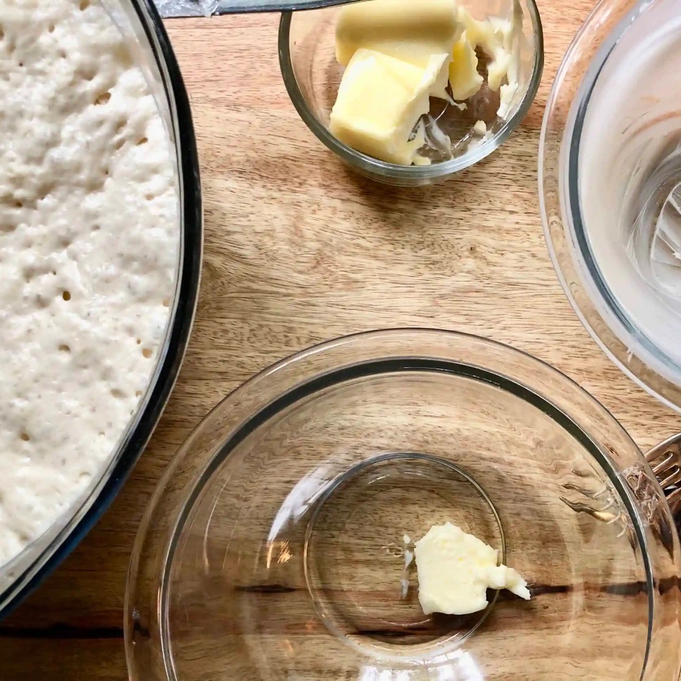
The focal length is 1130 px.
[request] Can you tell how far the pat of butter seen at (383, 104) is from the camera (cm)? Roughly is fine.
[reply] 39 cm
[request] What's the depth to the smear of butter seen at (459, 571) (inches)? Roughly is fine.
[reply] 16 in
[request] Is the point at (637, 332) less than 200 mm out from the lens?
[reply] nope
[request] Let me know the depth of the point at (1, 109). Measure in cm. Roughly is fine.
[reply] 35 cm
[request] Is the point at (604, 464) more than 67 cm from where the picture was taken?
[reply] nope
